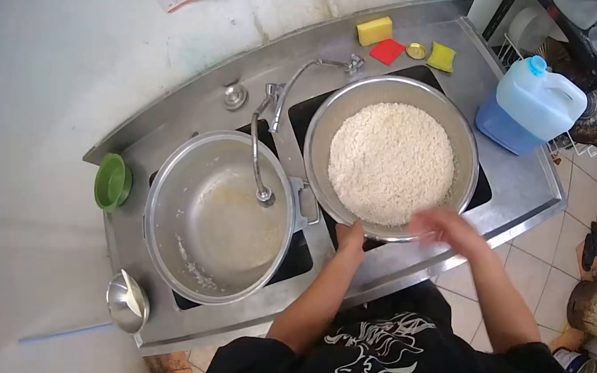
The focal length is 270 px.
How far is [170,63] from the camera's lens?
668mm

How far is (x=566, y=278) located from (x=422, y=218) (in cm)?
177.1

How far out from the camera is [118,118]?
74.8cm

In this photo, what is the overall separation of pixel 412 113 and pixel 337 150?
26.2cm

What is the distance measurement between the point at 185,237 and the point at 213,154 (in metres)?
0.314

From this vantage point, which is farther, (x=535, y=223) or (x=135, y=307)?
(x=135, y=307)

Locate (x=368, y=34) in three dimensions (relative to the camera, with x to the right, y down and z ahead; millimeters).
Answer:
(198, -476, 730)

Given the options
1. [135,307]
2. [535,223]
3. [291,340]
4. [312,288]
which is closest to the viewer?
[291,340]

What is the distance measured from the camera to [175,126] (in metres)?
0.859

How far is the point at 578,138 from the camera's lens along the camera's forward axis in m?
0.555

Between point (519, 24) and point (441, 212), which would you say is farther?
point (519, 24)

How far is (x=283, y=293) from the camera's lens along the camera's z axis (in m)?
0.651

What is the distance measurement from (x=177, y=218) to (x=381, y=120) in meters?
0.745

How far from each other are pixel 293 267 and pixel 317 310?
23.3 cm

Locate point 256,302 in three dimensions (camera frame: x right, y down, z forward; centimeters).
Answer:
(-11.6, 29.5, 65.7)

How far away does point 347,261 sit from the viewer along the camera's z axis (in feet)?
1.810

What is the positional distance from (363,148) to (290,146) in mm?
216

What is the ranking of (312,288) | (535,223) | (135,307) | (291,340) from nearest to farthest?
(291,340), (312,288), (535,223), (135,307)

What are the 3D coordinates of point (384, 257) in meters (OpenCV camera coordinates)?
(0.207, 0.171, 0.628)

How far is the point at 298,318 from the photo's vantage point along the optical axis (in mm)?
444

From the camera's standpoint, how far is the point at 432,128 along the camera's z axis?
74.1 centimetres

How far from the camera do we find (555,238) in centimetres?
116.5

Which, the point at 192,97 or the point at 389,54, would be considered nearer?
the point at 389,54
